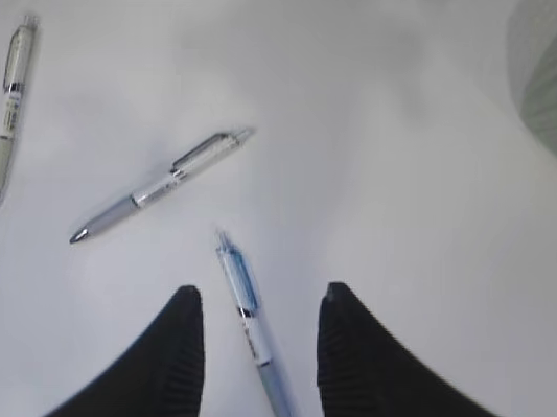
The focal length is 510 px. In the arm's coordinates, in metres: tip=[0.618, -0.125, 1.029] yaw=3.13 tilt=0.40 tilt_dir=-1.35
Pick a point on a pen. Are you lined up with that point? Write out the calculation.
Pen: at (233, 263)
Spot straight below the gripper: (283, 215)
Offset right in the picture ≈ -0.034 m
Offset up in the picture ≈ -0.032 m
Picture right, in the arm's axes = (cos(yaw), sin(yaw)) = (cos(3.13), sin(3.13)) = (-1.000, 0.012)
Picture up, in the arm's axes = (-sin(yaw), cos(yaw)) = (-0.012, -1.000)
Move = offset right · picture right + offset up · picture up = -0.034 · (-1.000, 0.012) + (-0.032) · (-0.012, -1.000) = (0.034, 0.032) m
New position = tip + move = (0.618, -0.125) + (0.034, 0.032) = (0.652, -0.093) m
Length of the move = √(0.034² + 0.032²) = 0.047 m
Lined up (within 0.02 m)? 0.047 ≥ 0.02, so no
